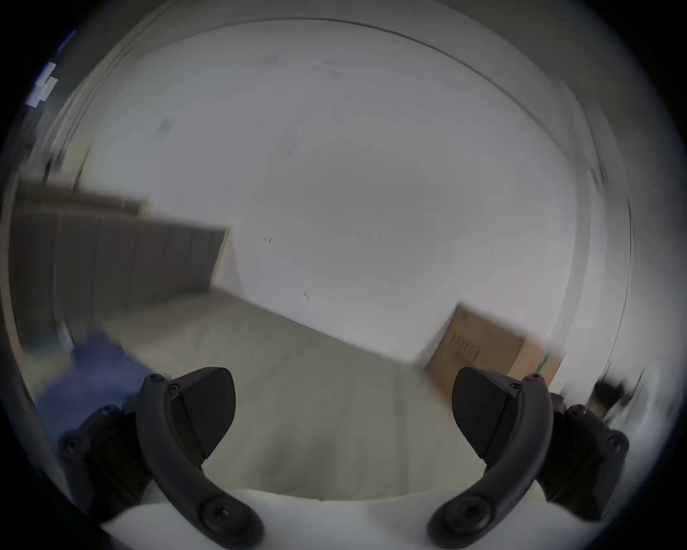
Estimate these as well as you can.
[request] the depth at pixel (515, 199)?
[A] 27 centimeters
[B] 112 centimeters
[C] 55 centimeters
[D] 227 centimeters
[reply] [B]
[request] Straight-line distance, pixel (400, 363) to pixel (515, 199)?
[A] 562 centimeters
[B] 289 centimeters
[C] 149 centimeters
[D] 76 centimeters
[reply] [C]
[request] What distance is there between pixel (465, 300) and pixel (315, 196)?
[A] 64 centimeters
[B] 115 centimeters
[reply] [B]
